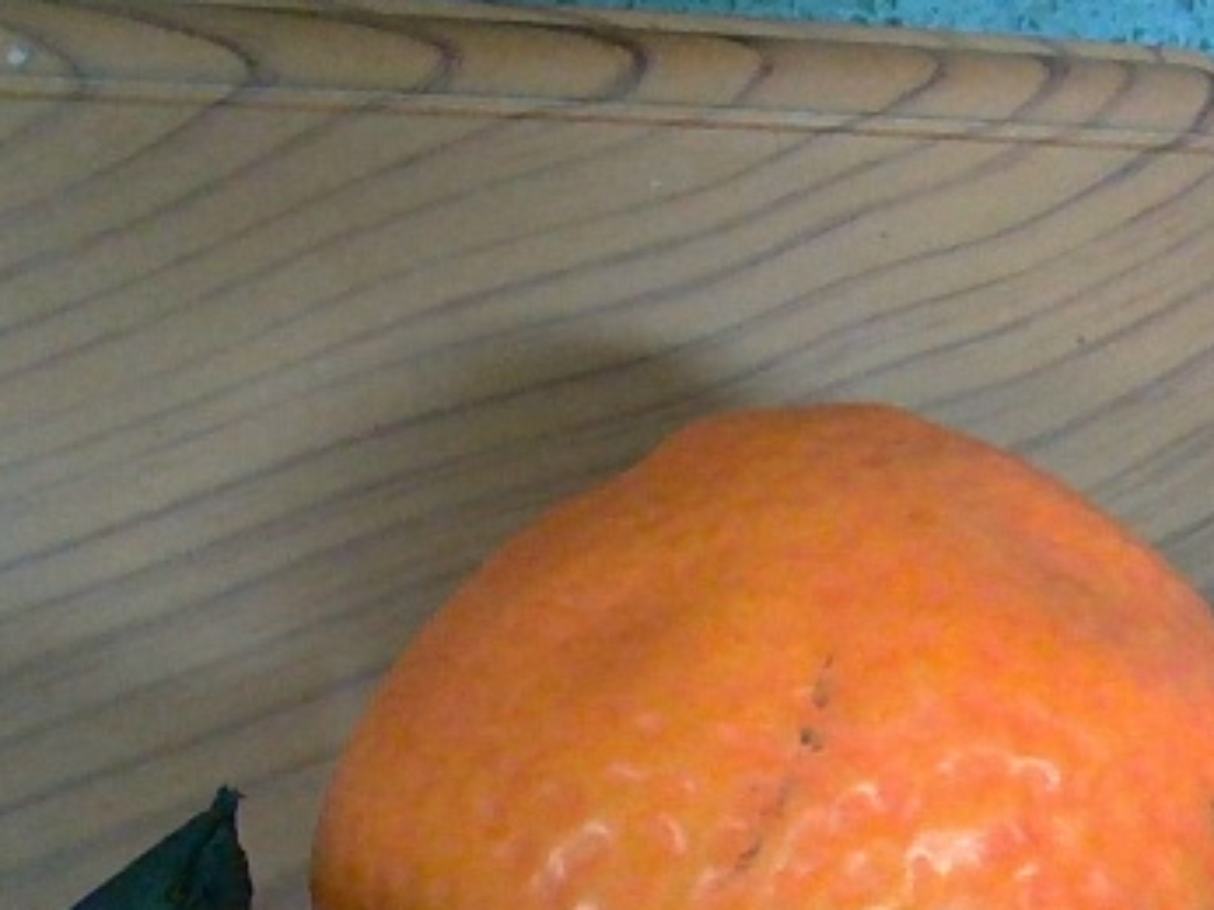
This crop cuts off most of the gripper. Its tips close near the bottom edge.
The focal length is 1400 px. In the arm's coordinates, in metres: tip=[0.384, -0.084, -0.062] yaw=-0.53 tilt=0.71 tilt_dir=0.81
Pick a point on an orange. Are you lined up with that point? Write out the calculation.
Orange: pixel (795, 810)
Where the gripper would land if it went straight down: (829, 869)
Offset right in the image ≈ -0.010 m
Offset up in the image ≈ 0.003 m
Image right, in the arm's axes = (cos(yaw), sin(yaw)) = (cos(-0.53), sin(-0.53)) = (0.863, -0.506)
Image up, in the arm's axes = (-sin(yaw), cos(yaw)) = (0.506, 0.863)
Move = offset right * image right + offset up * image up = -0.010 * (0.863, -0.506) + 0.003 * (0.506, 0.863) = (-0.007, 0.008) m
New position = tip + move = (0.384, -0.084) + (-0.007, 0.008) = (0.377, -0.076) m
Length of the move = sqrt((-0.007)^2 + 0.008^2) = 0.011 m
Lined up (within 0.02 m)? 0.011 < 0.02, so yes
